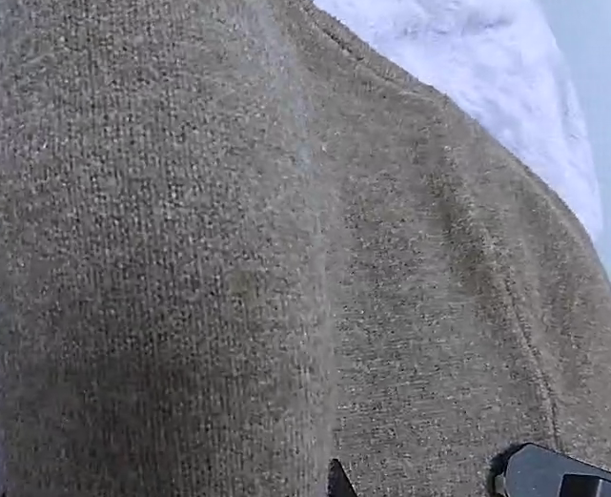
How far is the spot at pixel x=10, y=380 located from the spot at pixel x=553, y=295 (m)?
Somewhere around 0.215 m.
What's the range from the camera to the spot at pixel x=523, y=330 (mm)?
Maybe 213 mm.
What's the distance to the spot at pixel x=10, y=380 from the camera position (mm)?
The depth is 72 mm.
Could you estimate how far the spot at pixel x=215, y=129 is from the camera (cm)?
Close to 8.3 cm.
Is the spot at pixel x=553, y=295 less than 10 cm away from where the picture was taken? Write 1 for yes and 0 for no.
0
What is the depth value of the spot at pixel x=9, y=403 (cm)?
I'd estimate 7.3 cm.
